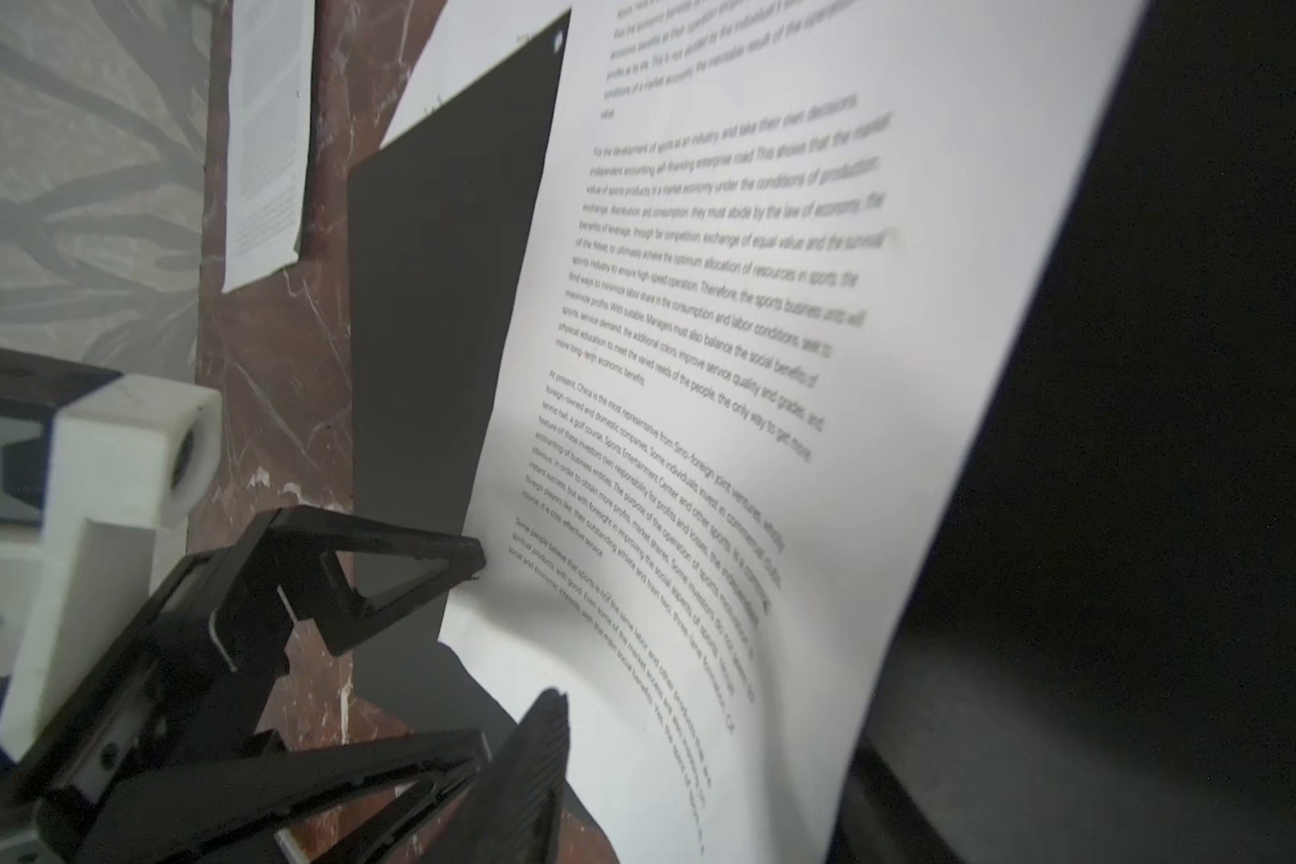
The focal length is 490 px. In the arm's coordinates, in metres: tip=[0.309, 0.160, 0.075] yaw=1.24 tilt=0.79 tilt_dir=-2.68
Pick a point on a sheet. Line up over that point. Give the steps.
Sheet: at (815, 160)
Going straight down, the gripper lands at: (798, 623)
Error right in the image ≈ 0.019 m
Error up in the image ≈ 0.112 m
Image right, in the arm's axes = (cos(yaw), sin(yaw)) = (cos(1.24), sin(1.24)) = (0.325, 0.946)
Image up, in the arm's axes = (-sin(yaw), cos(yaw)) = (-0.946, 0.325)
Move = error right × image right + error up × image up = 0.019 × (0.325, 0.946) + 0.112 × (-0.946, 0.325) = (-0.100, 0.054) m
Target = tip + move = (0.309, 0.160) + (-0.100, 0.054) = (0.209, 0.214) m
Length of the move = √((-0.100)² + 0.054²) = 0.114 m
Lined up before the move (within 0.02 m)? 0.114 ≥ 0.02, so no
